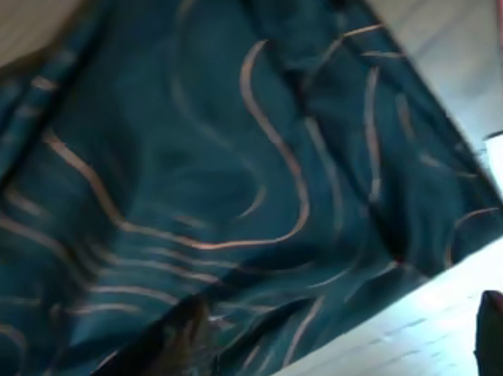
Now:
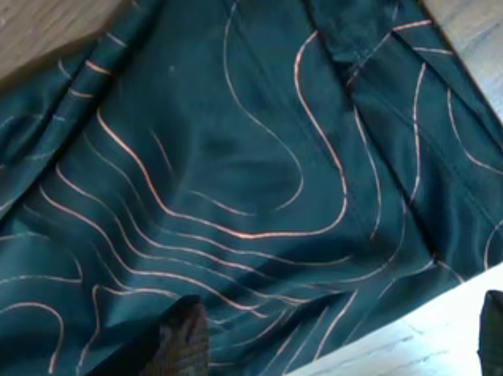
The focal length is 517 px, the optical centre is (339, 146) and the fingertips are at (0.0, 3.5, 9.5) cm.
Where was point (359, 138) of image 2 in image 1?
[313, 144]
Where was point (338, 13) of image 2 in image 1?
[285, 22]
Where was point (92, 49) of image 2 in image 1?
[40, 66]
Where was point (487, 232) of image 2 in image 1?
[448, 231]
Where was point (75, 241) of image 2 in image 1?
[31, 261]
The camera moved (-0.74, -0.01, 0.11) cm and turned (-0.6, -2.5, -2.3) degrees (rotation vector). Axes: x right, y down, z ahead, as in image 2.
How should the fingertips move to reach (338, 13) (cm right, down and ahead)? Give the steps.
In image 1: (285, 22)
Lens distortion: small
Corrected for the turn = (285, 22) rotated by (0.6, 2.5, 2.3) degrees = (313, 15)
Shift in x = 313 − 338 = -25 px
Pixels from centre = 313 − 339 = -26 px
Depth = (focal length × move right − pixels from centre × move ahead) / shift = (517 × (-0.74) − (-26) × 0.11) / (-25) = (-382.58 − (-2.86)) / (-25) = -379.72 / (-25) = 15.2 cm
Right of the camera = (x − centre x) × depth / focal length = (338 − 339) × 15.2 / 517 = 0.0 cm
Down from the camera = (y − centre y) × depth / focal length = (13 − 146) × 15.2 / 517 = -3.9 cm
From the fingertips = (right, down, depth) − fingertips = (0.0, -3.9, 15.2) − (0.0, 3.5, 9.5) = (0.0, -7.4, 5.7) cm
Between the fingers? no
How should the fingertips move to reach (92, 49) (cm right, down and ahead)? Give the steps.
In image 1: (40, 66)
Lens distortion: small
Corrected for the turn = (40, 66) rotated by (0.6, 2.5, 2.3) degrees = (72, 51)
Shift in x = 72 − 92 = -20 px
Pixels from centre = 72 − 339 = -267 px
Depth = (focal length × move right − pixels from centre × move ahead) / shift = (517 × (-0.74) − (-267) × 0.11) / (-20) = (-382.58 − (-29.37)) / (-20) = -353.21 / (-20) = 17.7 cm
Right of the camera = (x − centre x) × depth / focal length = (92 − 339) × 17.7 / 517 = -8.5 cm
Down from the camera = (y − centre y) × depth / focal length = (49 − 146) × 17.7 / 517 = -3.3 cm
From the fingertips = (right, down, depth) − fingertips = (-8.5, -3.3, 17.7) − (0.0, 3.5, 9.5) = (-8.5, -6.8, 8.2) cm
Between the fingers? no
